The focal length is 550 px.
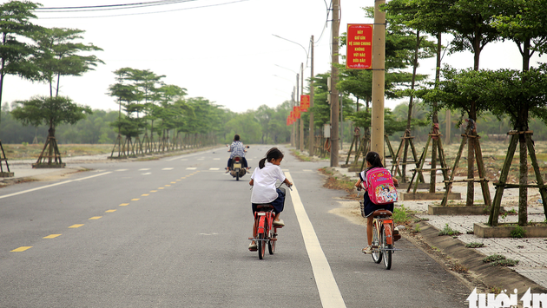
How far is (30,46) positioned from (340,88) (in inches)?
533

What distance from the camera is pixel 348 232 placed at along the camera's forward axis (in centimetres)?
977

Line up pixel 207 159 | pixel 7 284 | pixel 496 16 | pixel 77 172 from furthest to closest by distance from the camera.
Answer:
pixel 207 159, pixel 77 172, pixel 496 16, pixel 7 284

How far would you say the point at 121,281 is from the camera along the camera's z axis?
6039mm

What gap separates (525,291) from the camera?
552 cm

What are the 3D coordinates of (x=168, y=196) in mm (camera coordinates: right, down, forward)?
(-2982, 1212, 15603)

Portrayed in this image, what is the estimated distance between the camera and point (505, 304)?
5365 mm

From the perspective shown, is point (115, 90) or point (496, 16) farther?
point (115, 90)

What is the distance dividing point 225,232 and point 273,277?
326 centimetres

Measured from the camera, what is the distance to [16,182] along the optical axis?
20.7 metres

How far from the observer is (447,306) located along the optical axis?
5.29 metres

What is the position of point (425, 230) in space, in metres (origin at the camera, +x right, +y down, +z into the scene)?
(2.64, 1.32, 9.61)

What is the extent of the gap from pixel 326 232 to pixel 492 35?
5258 millimetres

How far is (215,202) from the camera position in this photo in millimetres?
14176

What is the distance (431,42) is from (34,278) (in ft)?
50.5

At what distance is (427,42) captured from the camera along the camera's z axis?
60.4 feet

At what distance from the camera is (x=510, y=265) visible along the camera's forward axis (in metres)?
6.48

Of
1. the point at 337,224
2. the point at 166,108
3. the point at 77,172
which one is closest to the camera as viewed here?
the point at 337,224

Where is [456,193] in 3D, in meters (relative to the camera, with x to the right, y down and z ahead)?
(4.39, 0.96, 13.35)

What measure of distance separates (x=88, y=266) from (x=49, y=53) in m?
22.6

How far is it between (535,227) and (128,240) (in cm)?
629

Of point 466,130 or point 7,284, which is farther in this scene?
point 466,130

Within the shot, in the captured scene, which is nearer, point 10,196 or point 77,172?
point 10,196
